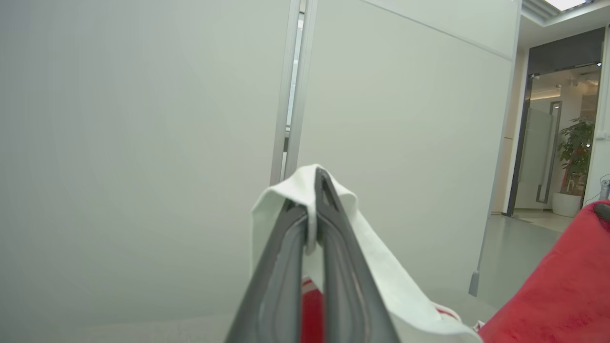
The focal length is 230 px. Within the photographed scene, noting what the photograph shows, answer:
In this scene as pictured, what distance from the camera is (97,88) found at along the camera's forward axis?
1.872 ft

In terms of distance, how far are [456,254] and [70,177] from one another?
4.736ft

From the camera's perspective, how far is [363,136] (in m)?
0.84

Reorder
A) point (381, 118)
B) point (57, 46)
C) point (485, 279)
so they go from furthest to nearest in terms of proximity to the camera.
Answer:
point (485, 279), point (381, 118), point (57, 46)

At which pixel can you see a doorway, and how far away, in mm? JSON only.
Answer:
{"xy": [558, 119], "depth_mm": 3454}

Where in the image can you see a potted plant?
[576,147]

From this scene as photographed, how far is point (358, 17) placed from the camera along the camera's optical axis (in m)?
0.80

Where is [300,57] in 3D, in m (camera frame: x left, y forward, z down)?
(0.016, 0.743, -0.339)

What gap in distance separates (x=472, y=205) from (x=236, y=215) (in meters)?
1.04

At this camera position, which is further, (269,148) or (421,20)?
(421,20)

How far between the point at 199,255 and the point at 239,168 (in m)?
0.29

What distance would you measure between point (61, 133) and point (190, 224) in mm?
399

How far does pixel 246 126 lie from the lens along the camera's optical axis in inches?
27.72

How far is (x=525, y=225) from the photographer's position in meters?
2.99

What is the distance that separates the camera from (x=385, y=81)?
2.800 ft

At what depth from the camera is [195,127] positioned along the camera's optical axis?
65.8 centimetres

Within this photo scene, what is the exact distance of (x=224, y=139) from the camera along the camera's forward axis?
68.7cm

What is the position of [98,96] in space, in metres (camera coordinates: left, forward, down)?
(0.532, 0.573, -0.171)

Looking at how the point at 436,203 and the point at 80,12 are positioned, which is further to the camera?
the point at 436,203
